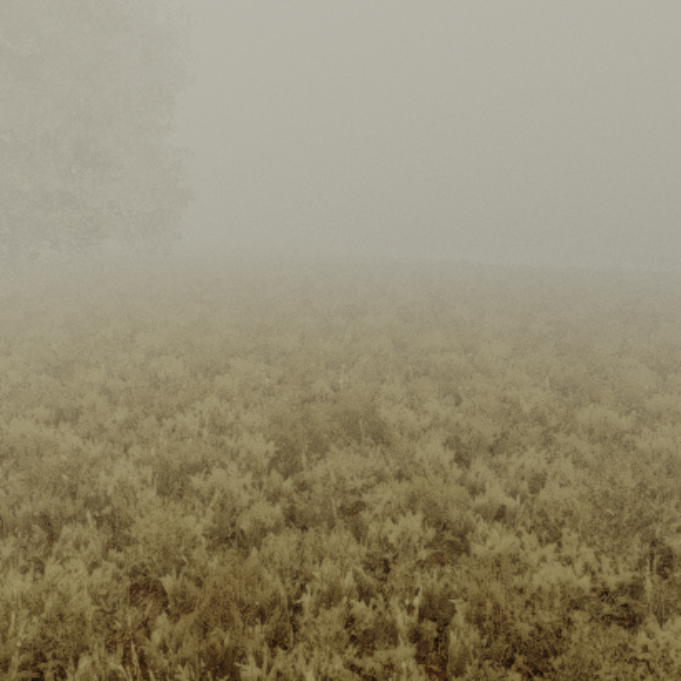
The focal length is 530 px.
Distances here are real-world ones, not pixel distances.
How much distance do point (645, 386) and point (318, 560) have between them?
8.20m

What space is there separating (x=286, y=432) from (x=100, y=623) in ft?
10.1

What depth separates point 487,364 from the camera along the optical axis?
11.0 m

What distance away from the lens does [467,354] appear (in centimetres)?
1261

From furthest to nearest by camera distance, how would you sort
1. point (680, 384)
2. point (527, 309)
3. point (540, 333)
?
point (527, 309), point (540, 333), point (680, 384)

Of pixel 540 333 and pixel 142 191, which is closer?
pixel 540 333

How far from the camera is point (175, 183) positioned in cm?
3021

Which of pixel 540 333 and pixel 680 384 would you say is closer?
pixel 680 384

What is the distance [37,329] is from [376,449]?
849 cm

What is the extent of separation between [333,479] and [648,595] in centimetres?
267

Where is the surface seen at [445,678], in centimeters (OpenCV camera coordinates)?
(68, 228, 403)

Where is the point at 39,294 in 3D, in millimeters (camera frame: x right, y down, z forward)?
(-10174, -1535, 16708)

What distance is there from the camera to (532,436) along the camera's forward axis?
7.10 metres

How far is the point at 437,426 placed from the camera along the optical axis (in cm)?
773

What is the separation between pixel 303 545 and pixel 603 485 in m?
3.27

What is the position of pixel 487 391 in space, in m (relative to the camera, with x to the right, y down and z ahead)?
(2.28, 0.75, 9.00)

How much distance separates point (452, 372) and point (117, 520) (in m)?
6.84

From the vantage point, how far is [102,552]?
15.6ft

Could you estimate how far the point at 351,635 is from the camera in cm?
429

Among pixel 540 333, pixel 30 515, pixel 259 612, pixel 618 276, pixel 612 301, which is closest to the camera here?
pixel 259 612

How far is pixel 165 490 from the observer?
221 inches

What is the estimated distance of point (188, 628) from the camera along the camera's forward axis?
3.42m

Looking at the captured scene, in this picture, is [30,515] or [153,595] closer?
[153,595]
